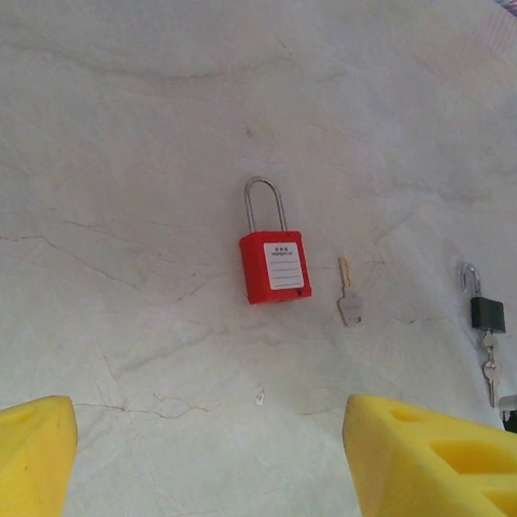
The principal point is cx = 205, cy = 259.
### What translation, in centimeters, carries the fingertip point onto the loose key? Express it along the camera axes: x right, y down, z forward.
[10.7, -0.7, 22.7]

